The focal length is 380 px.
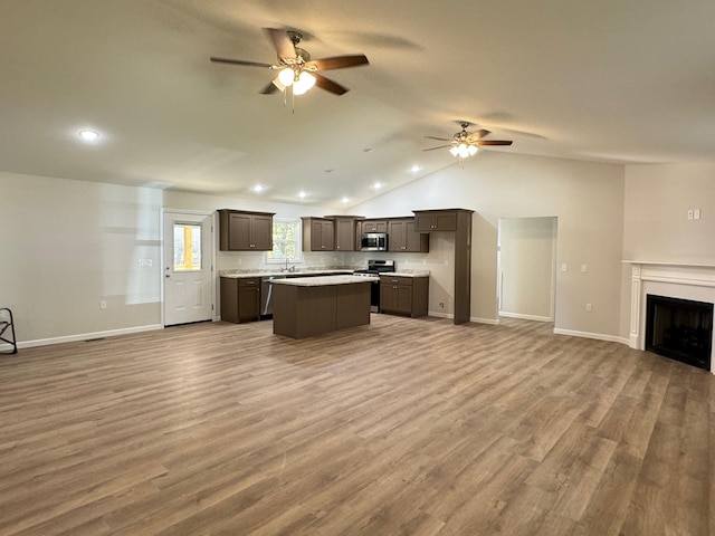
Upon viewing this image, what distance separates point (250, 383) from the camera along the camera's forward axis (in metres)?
4.11

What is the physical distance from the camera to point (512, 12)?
6.52 ft

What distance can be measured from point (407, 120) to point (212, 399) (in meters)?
4.40

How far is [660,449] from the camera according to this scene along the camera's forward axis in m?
2.85

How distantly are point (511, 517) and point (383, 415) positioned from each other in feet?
4.59

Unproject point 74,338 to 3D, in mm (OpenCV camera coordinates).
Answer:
(-4383, 1098, 5910)

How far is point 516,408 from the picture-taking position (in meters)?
3.54

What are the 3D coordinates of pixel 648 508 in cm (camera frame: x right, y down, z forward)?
(167, 139, 220)

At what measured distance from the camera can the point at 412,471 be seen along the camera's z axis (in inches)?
99.7

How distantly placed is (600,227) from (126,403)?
6.94 m

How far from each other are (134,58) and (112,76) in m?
0.38

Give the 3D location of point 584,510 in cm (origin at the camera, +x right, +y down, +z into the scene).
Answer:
(129, 138, 217)

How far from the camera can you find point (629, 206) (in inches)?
232

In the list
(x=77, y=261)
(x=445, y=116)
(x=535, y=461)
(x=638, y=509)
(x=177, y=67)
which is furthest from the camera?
(x=77, y=261)

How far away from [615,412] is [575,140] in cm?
299

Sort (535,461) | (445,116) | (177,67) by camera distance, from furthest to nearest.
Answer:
(445,116)
(177,67)
(535,461)

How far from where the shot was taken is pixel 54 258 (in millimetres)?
5699

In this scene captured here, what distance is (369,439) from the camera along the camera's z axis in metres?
2.96

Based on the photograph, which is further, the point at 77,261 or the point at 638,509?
the point at 77,261

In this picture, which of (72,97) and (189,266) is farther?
(189,266)

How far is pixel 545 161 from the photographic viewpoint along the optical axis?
681 cm

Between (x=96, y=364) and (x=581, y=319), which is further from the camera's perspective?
(x=581, y=319)

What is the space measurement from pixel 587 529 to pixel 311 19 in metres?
3.49
